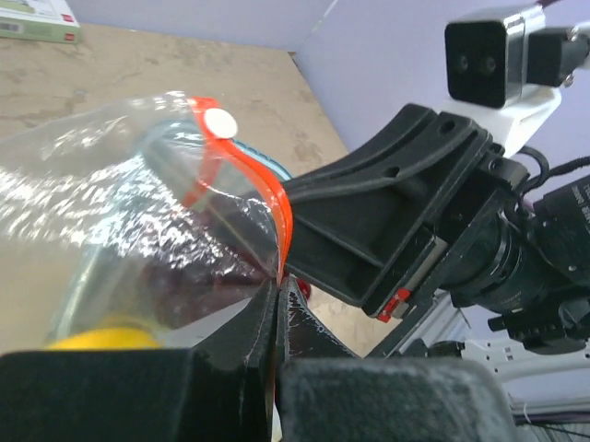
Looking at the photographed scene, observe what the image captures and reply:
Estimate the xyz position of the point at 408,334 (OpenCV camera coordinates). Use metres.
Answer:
(0.216, 0.219, 0.707)

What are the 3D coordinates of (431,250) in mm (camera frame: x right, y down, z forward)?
(60, 12, 163)

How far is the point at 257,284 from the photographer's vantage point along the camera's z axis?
0.145 metres

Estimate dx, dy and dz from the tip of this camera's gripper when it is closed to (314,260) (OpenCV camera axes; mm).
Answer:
(15, -8, 23)

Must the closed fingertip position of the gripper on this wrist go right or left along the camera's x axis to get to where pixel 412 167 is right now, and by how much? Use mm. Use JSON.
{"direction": "right", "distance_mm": 57}

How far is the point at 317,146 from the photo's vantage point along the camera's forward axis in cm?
81.1

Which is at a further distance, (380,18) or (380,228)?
(380,18)

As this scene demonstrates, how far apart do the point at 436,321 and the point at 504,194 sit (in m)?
0.695

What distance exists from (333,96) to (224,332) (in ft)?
2.986

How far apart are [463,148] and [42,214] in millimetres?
178

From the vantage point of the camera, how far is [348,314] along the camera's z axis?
2.090ft

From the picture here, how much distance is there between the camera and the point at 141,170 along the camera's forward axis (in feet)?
0.503

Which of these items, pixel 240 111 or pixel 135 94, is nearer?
pixel 135 94

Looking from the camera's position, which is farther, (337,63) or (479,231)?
(337,63)

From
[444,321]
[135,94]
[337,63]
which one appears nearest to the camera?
[135,94]

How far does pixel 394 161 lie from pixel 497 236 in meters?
0.077

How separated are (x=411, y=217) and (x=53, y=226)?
0.496 ft

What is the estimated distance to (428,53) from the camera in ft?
2.453

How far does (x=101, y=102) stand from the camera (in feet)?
1.737

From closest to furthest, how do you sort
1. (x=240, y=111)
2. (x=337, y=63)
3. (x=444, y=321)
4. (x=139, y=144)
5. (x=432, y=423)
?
1. (x=432, y=423)
2. (x=139, y=144)
3. (x=240, y=111)
4. (x=444, y=321)
5. (x=337, y=63)

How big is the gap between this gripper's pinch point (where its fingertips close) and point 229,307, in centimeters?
2.2

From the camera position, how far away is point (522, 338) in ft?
0.792

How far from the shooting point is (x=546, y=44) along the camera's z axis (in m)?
0.154

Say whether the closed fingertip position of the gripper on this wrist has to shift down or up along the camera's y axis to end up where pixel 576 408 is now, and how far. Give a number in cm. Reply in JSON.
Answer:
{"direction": "down", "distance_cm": 34.0}

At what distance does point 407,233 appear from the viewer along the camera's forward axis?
16.4cm

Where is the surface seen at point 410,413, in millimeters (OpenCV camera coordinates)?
(9, 16, 29)

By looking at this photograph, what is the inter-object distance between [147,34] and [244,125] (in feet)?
0.774
